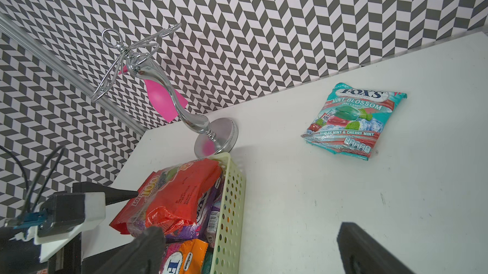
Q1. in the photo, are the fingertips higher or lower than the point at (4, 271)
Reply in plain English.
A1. The fingertips are higher in the photo.

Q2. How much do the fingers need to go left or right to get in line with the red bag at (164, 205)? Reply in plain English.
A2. Best guess: 0.123 metres to the left.

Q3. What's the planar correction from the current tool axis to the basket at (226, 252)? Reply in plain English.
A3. It's 0.019 metres to the left and 0.206 metres down in the gripper's frame.

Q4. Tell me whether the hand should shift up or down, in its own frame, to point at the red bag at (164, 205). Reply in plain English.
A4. You'd move down.

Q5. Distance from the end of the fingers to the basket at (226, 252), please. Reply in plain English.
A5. 0.235 metres in a straight line.

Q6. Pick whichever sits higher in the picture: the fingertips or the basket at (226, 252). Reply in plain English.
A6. The fingertips are higher in the picture.

